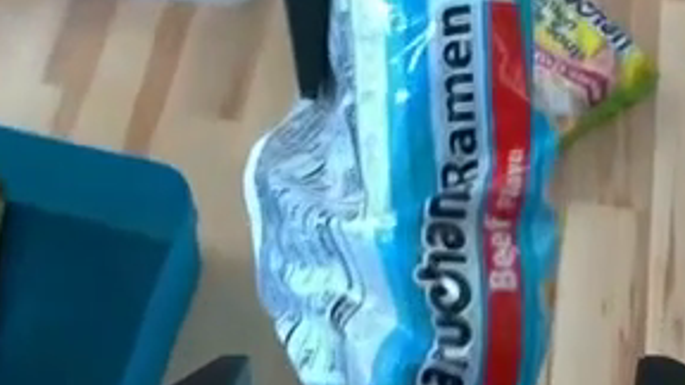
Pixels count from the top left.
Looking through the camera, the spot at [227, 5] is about 18 in away.
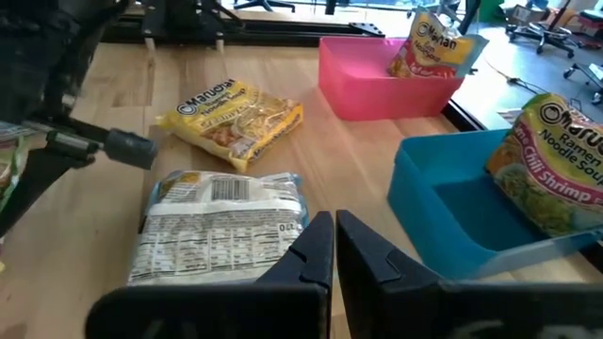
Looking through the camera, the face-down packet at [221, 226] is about 9 in away.
